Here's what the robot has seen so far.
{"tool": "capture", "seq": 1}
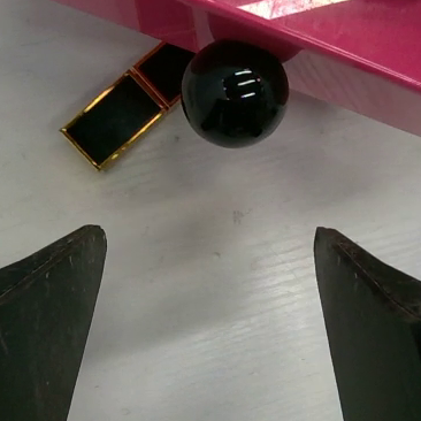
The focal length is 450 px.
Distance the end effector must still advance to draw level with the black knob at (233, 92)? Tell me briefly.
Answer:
Approx. 0.009 metres.
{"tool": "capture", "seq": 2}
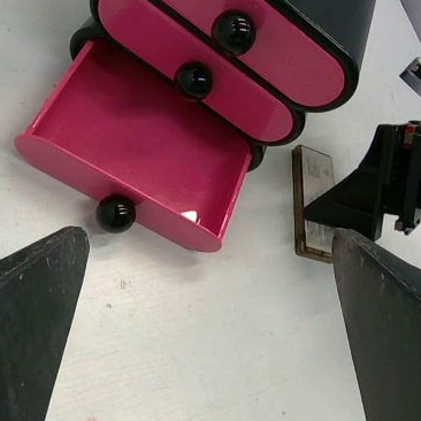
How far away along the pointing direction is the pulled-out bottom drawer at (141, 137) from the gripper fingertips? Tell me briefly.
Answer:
0.209 metres ahead.
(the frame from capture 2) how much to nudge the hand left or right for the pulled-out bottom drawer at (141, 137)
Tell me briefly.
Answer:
Just about 0.070 metres left.
